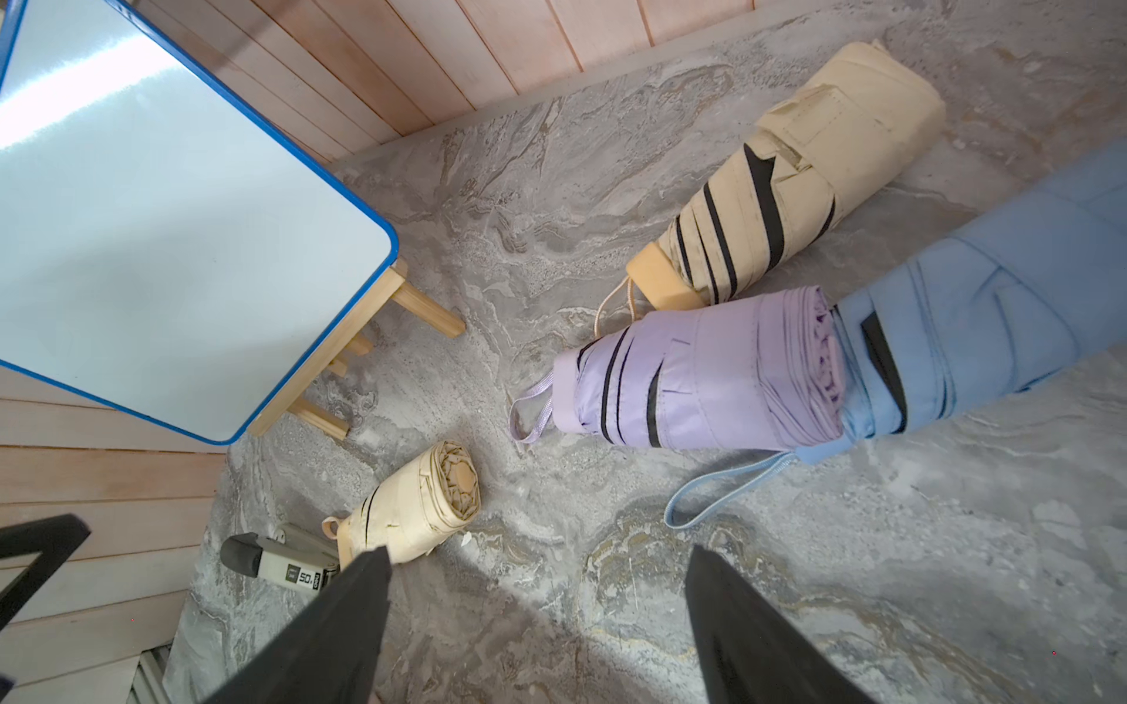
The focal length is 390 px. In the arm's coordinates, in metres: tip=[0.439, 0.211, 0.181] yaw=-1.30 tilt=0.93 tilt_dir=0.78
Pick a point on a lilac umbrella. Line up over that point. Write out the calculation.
Lilac umbrella: pixel (702, 371)
Where the gripper would land: (697, 523)
Offset right in the picture ≈ 0.022 m
Offset up in the picture ≈ 0.065 m
Picture right, in the arm's axes = (cos(yaw), sin(yaw)) = (cos(-1.30), sin(-1.30)) = (0.267, -0.964)
Picture up, in the arm's axes = (-sin(yaw), cos(yaw)) = (0.964, 0.267)
Move = offset right × picture right + offset up × picture up = 0.022 × (0.267, -0.964) + 0.065 × (0.964, 0.267) = (0.069, -0.004) m
Goal = tip + move = (0.439, 0.211) + (0.069, -0.004) = (0.508, 0.207) m
Length of the move = √(0.069² + (-0.004)²) = 0.069 m
Lined up to begin with (within 0.02 m)? 0.069 ≥ 0.02, so no
